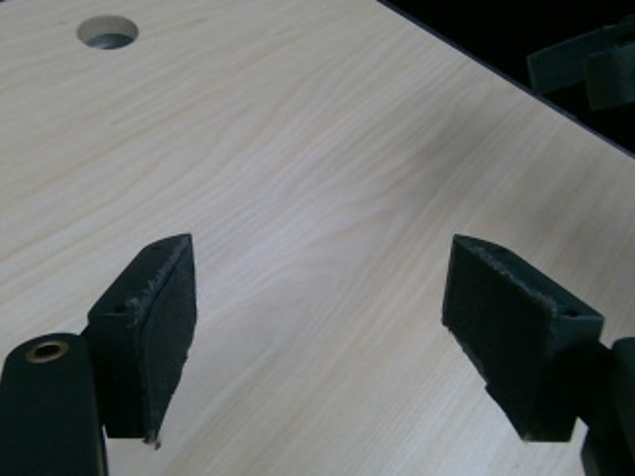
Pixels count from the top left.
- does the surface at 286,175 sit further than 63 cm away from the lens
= no
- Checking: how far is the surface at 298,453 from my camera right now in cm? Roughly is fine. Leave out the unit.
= 21
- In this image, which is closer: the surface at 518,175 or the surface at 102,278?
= surface at 102,278
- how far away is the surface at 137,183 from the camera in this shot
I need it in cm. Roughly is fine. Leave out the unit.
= 28
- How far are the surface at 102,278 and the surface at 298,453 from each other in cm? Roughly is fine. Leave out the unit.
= 14
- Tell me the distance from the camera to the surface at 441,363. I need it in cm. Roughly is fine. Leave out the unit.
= 25
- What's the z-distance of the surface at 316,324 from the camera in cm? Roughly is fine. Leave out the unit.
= 25
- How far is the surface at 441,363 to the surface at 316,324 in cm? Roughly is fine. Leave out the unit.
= 7
